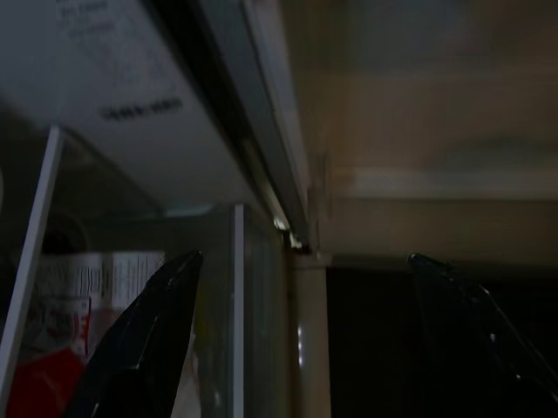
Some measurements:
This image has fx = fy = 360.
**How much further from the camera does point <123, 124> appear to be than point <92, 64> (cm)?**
5.0

